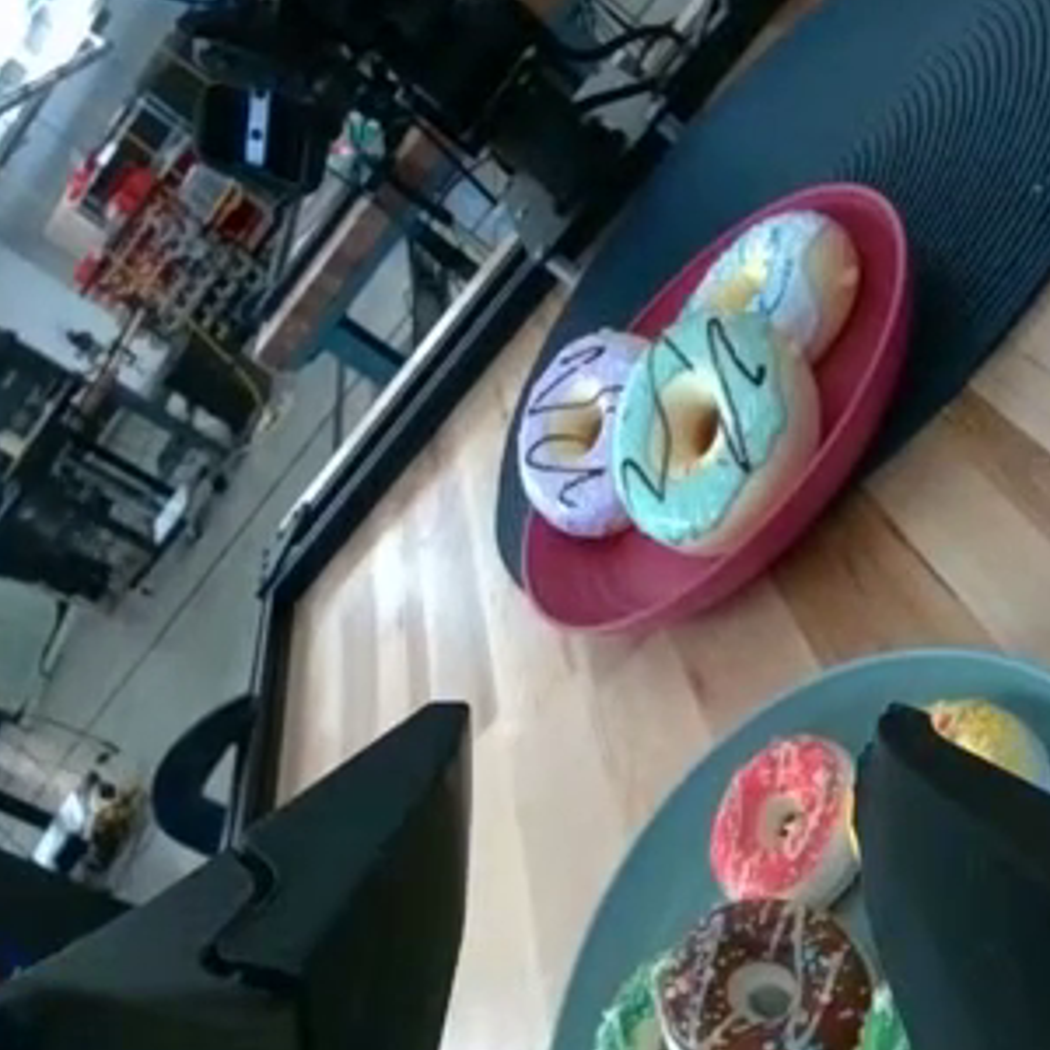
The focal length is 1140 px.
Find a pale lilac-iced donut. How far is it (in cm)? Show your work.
Pixel: (565, 421)
Edge pixels: (565, 531), (588, 337)
Size in the image = sqrt((588 - 565)**2 + (531 - 337)**2) = 195 px
Physical size ~ 8.4 cm
Depth = focal length * physical size / size in the image = 1140 * 8.4 / 195 = 49.1 cm
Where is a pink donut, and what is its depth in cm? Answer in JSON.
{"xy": [785, 855], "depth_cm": 28.2}
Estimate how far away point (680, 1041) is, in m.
0.250
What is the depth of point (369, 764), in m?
0.090
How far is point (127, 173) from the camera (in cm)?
467.1
